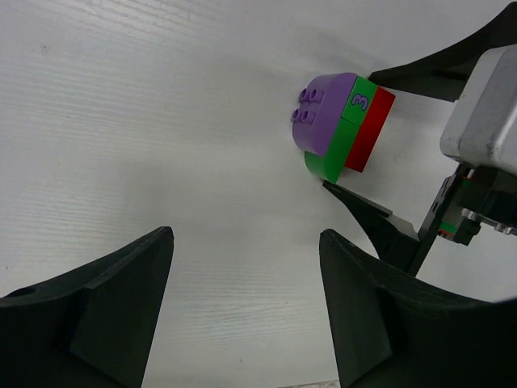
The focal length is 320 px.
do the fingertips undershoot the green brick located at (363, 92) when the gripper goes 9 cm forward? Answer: Yep.
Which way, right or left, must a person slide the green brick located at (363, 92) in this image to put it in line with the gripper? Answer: Left.
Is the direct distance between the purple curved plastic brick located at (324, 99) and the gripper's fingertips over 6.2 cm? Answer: Yep.
